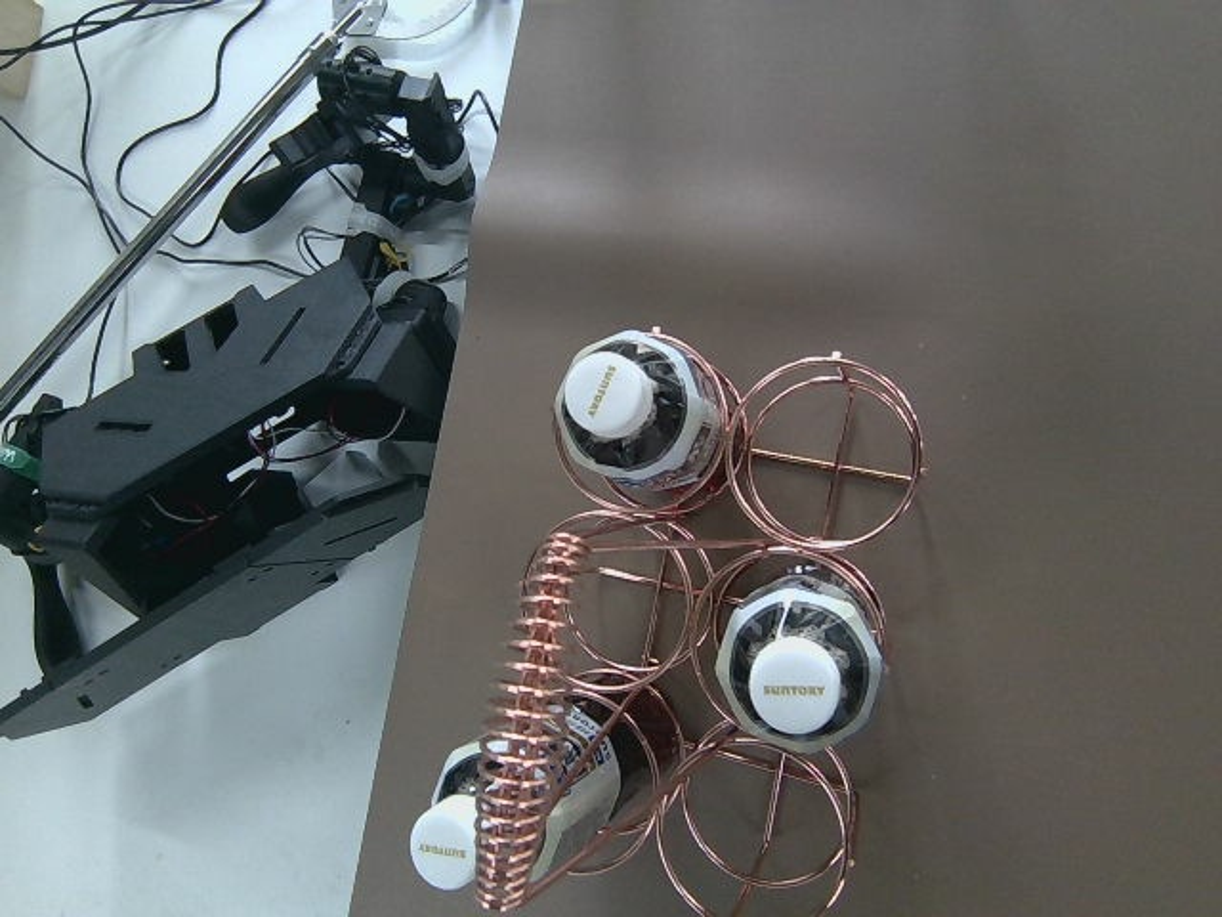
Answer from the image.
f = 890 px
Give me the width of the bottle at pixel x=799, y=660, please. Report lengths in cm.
Maybe 6.0 cm.
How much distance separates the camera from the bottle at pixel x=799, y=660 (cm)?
It's 30.5 cm away.
